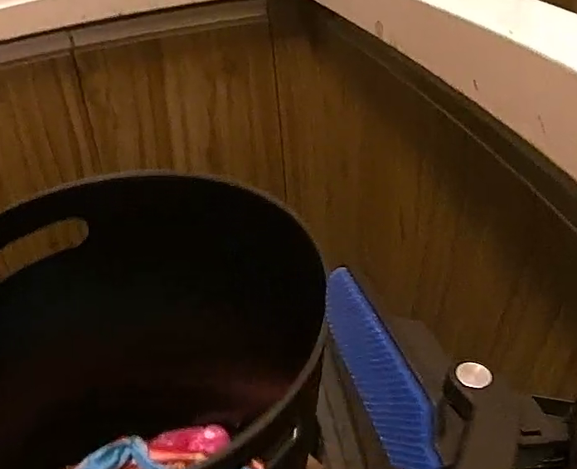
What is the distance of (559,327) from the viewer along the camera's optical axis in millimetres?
274

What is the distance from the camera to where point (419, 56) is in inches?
13.47

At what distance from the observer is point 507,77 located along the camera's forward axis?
0.244 meters

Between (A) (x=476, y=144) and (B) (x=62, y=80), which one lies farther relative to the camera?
(B) (x=62, y=80)

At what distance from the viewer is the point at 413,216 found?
19.38 inches

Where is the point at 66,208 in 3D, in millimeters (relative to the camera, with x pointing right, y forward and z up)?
(-146, 313, 15)

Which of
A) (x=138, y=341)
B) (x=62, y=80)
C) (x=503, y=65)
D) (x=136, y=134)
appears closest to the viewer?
(x=503, y=65)

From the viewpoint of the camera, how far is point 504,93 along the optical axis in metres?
0.250

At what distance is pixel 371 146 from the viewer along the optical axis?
57.6 cm

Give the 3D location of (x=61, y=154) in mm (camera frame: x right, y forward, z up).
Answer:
(-356, 733, 121)

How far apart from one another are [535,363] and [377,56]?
342mm

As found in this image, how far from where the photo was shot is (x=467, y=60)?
279mm

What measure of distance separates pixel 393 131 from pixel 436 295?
0.555ft

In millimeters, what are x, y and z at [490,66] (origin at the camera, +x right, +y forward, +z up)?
(117, 256, 86)

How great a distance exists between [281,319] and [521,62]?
7.89 inches

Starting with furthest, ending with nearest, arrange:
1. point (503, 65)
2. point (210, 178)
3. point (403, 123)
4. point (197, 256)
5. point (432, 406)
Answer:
point (403, 123)
point (197, 256)
point (210, 178)
point (503, 65)
point (432, 406)

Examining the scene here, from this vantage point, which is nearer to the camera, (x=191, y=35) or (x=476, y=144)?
(x=476, y=144)

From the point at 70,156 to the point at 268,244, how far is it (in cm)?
56.8

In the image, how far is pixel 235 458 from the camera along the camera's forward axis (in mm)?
166

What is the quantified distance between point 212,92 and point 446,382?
0.708 metres

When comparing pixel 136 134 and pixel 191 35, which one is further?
pixel 136 134

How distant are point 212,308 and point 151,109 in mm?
470

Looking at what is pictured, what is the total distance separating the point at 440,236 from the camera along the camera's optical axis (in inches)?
17.09
